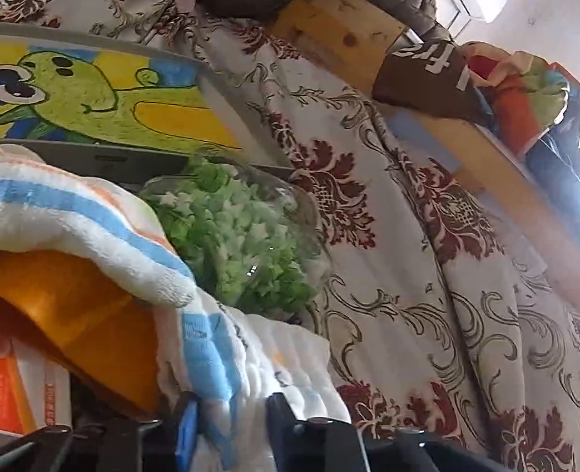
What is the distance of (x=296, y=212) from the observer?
334 millimetres

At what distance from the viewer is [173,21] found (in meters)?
0.61

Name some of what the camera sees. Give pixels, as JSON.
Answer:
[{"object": "white crinkled muslin cloth", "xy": [273, 365]}]

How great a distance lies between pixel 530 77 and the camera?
53.1 cm

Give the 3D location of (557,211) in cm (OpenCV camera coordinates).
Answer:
(37.7, -5.0, 49.9)

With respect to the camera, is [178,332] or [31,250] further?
[178,332]

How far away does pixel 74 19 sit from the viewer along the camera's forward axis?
440mm

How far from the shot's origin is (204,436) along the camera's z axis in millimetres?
123

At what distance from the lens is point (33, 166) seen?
0.440 feet

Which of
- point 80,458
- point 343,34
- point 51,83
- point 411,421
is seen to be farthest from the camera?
point 343,34

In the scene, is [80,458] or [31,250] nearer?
[80,458]

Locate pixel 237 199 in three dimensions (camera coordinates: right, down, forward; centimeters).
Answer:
(-3.7, -2.6, 29.7)

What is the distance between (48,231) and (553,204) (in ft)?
1.95

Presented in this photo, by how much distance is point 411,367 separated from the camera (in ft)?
1.10

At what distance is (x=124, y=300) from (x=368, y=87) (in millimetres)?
583

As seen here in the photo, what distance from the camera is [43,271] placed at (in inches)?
4.94

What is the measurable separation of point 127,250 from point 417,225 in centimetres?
35.6

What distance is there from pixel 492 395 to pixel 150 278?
335mm
